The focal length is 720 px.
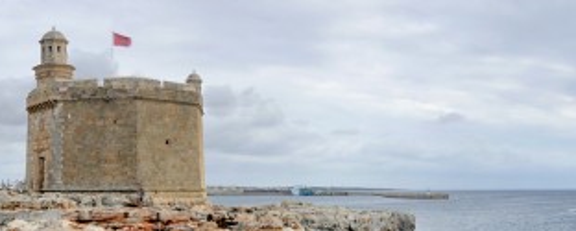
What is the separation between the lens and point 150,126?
106 feet

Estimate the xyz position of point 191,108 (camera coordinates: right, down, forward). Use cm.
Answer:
(-442, -32, 3389)

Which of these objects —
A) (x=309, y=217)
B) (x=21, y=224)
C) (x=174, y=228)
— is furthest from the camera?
(x=309, y=217)

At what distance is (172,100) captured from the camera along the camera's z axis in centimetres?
3310

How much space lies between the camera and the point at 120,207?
72.8ft

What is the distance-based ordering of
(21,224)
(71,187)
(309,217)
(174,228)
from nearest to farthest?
(21,224) → (174,228) → (71,187) → (309,217)

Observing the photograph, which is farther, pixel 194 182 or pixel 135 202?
pixel 194 182

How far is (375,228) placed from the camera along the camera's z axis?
5266 centimetres

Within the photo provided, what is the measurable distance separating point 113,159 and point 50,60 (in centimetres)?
638

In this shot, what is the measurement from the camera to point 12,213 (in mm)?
20248

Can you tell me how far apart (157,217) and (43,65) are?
53.0ft

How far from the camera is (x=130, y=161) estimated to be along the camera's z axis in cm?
3193

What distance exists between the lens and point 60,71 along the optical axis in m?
35.1

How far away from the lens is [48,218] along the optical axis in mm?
17953

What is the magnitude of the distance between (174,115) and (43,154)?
20.6 ft

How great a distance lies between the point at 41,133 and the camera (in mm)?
34240

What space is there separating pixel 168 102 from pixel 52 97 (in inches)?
194

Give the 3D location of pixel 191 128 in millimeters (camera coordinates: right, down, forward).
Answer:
(-4430, 617, 33881)

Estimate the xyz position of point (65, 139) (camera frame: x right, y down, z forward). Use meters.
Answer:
(-9.62, 1.08, 32.51)

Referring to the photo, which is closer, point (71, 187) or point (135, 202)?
point (135, 202)

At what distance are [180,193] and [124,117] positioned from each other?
4.22 metres

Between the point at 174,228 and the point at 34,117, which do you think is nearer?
the point at 174,228

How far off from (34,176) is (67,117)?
421cm
